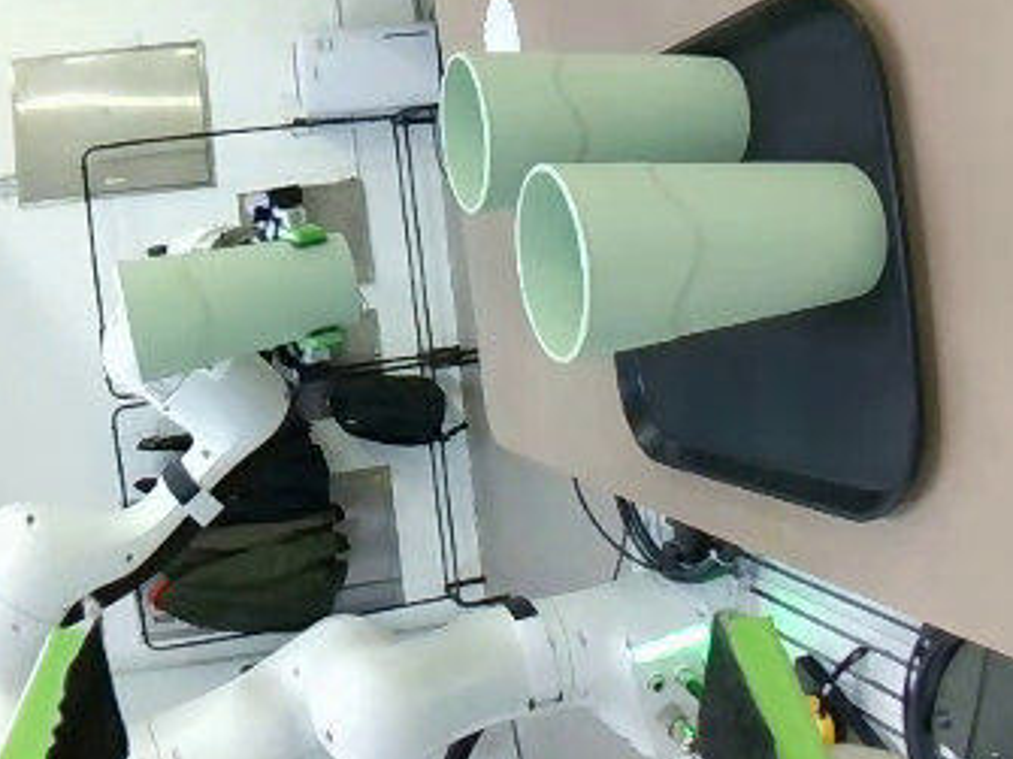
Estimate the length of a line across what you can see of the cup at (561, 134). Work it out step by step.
Actual size ≈ 17.1 cm
Opposite edges: (442, 134), (748, 134)
Apparent size = 748 - 442 = 306 px
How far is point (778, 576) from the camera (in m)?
0.881
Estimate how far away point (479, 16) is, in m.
1.029
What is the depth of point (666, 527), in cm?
103.8
